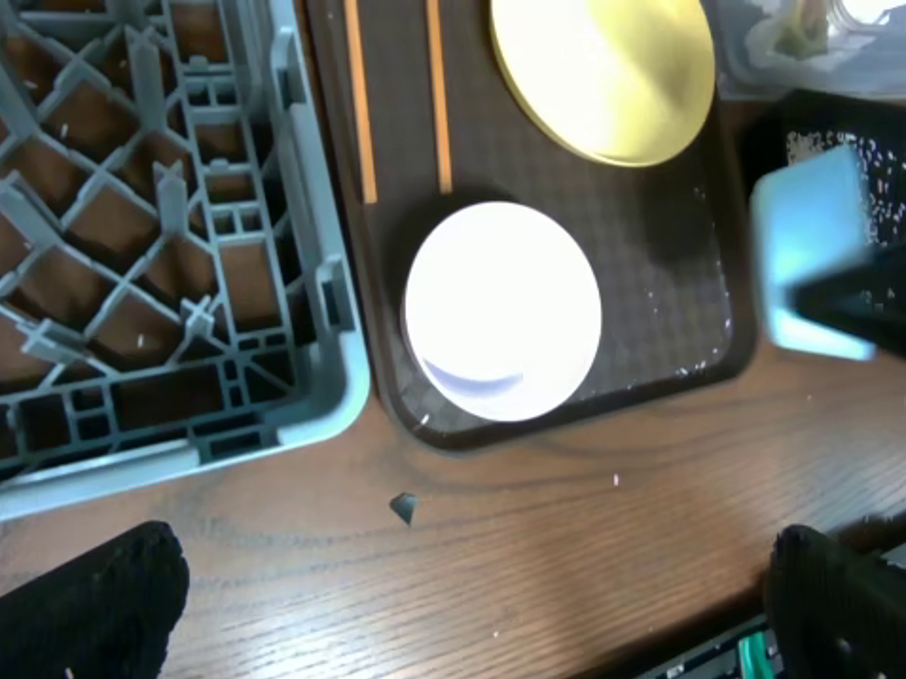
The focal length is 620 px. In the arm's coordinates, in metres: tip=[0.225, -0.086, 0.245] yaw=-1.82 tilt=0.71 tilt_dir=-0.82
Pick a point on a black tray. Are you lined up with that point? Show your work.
Black tray: pixel (654, 219)
Where the gripper would land if it went straight down: (262, 456)
Gap right in the picture ≈ 0.262 m
Gap up in the picture ≈ 0.164 m
Picture right, in the arm's axes = (cos(yaw), sin(yaw)) = (cos(-1.82), sin(-1.82)) = (-0.247, -0.969)
Picture up, in the arm's axes = (-sin(yaw), cos(yaw)) = (0.969, -0.247)
Move = gap right · picture right + gap up · picture up = 0.262 · (-0.247, -0.969) + 0.164 · (0.969, -0.247) = (0.094, -0.294) m
New position = tip + move = (0.225, -0.086) + (0.094, -0.294) = (0.319, -0.380) m
Length of the move = √(0.094² + (-0.294)²) = 0.309 m
Lined up (within 0.02 m)? 0.309 ≥ 0.02, so no
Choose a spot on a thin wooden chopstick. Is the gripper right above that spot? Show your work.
Thin wooden chopstick: pixel (355, 54)
Where the gripper would land if it went straight down: (262, 456)
Gap right in the picture ≈ 0.041 m
Gap up in the picture ≈ 0.230 m
Picture right, in the arm's axes = (cos(yaw), sin(yaw)) = (cos(-1.82), sin(-1.82)) = (-0.247, -0.969)
Picture up, in the arm's axes = (-sin(yaw), cos(yaw)) = (0.969, -0.247)
Move = gap right · picture right + gap up · picture up = 0.041 · (-0.247, -0.969) + 0.230 · (0.969, -0.247) = (0.213, -0.097) m
New position = tip + move = (0.225, -0.086) + (0.213, -0.097) = (0.438, -0.183) m
Length of the move = √(0.213² + (-0.097)²) = 0.234 m
Lined up (within 0.02 m)? 0.234 ≥ 0.02, so no
